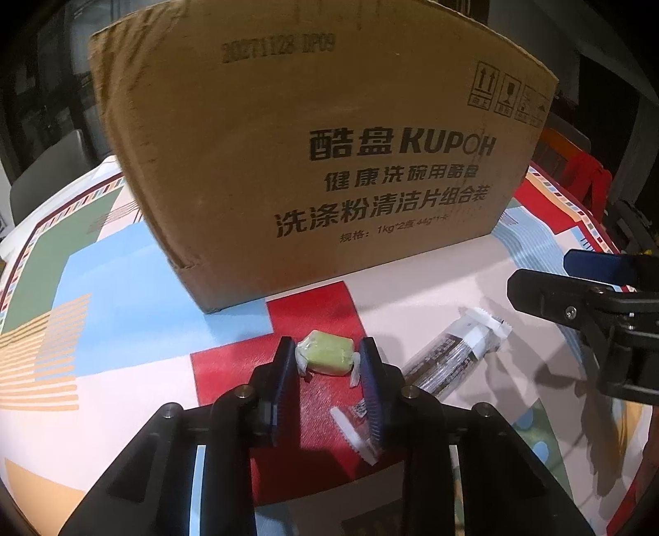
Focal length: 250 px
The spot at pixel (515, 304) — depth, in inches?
That's 3.5 in.
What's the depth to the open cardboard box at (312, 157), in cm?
8.3 cm from the camera.
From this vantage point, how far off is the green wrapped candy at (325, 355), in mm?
The camera is 113 mm from the green wrapped candy at (325, 355).
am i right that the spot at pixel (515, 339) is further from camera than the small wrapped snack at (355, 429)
yes
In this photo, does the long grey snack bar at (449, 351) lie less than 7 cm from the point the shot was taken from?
no
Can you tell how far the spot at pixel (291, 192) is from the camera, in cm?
I'd say 9.3 cm.
